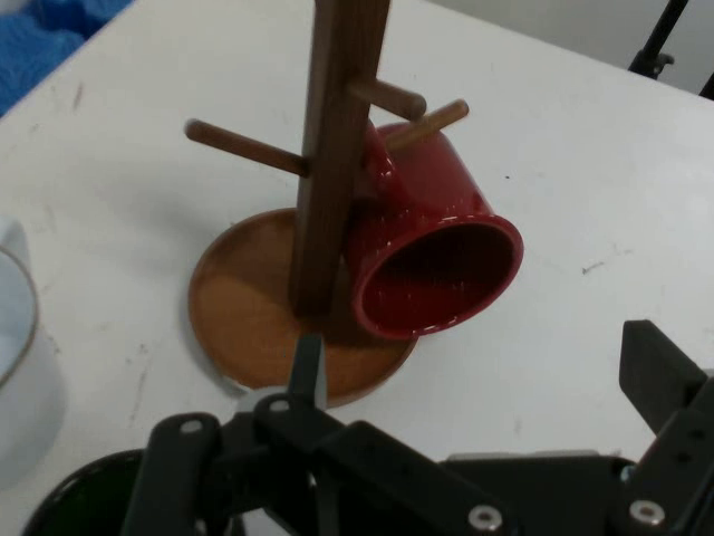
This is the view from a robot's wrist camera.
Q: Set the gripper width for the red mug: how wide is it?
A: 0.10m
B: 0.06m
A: A
